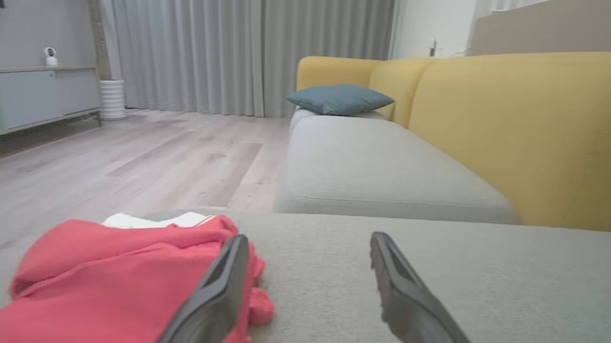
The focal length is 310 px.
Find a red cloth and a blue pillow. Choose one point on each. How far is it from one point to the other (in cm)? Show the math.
Red cloth: at (106, 279), depth ≈ 20.0 cm
Blue pillow: at (331, 99), depth ≈ 166.9 cm
Offset across the image ≈ 72.4 cm
Depth offset = 166.9 − 20.0 = 146.9 cm
Total distance = √(offset across the image² + depth offset²) = √(72.4² + 146.9²) = 163.8 cm
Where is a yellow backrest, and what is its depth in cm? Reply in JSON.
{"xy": [577, 128], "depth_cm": 59.8}
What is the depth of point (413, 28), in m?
2.524
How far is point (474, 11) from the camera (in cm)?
159.3
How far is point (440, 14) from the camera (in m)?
2.016
